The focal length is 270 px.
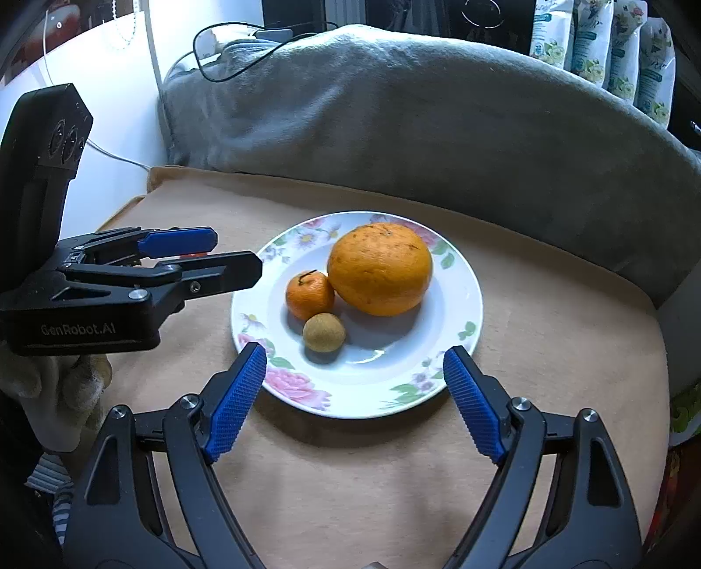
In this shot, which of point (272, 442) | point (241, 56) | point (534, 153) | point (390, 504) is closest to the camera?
point (390, 504)

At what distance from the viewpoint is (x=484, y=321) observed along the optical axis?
0.192m

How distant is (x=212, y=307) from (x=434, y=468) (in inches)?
8.49

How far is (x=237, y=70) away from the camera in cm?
23.4

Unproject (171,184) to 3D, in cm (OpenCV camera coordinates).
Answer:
(-33.3, -17.0, 39.6)

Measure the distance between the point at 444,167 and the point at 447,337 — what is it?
155 millimetres

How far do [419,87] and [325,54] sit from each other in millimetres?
101

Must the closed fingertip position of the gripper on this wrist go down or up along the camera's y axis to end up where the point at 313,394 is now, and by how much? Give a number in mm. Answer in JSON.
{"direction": "down", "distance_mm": 32}

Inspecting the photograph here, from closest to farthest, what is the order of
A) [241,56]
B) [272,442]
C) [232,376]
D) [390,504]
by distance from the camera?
1. [232,376]
2. [390,504]
3. [272,442]
4. [241,56]

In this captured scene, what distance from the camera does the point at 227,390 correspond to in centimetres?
7.9

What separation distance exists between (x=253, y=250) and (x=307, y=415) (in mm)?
173

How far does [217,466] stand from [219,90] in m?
0.405

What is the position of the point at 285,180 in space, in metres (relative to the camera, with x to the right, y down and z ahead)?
(-0.083, -0.119, 0.315)

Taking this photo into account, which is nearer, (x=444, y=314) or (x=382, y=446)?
(x=382, y=446)

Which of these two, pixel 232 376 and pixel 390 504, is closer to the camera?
pixel 232 376

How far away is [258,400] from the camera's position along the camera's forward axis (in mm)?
163

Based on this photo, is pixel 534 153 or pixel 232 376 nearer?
pixel 232 376

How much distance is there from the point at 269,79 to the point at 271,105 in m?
0.033

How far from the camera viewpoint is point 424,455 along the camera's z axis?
134mm

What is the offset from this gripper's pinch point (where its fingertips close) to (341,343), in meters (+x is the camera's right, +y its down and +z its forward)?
(-0.008, 0.008, 0.046)

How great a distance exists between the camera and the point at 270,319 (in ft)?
0.626

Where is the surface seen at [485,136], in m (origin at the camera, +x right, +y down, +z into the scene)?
(0.113, -0.119, 0.188)

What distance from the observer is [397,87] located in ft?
0.613

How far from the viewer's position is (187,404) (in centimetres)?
6.8

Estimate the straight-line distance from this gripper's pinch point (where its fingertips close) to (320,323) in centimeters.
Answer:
5.0

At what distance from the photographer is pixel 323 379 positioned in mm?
161

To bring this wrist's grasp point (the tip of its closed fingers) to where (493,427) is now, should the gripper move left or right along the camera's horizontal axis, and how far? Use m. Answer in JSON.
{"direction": "right", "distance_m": 0.042}
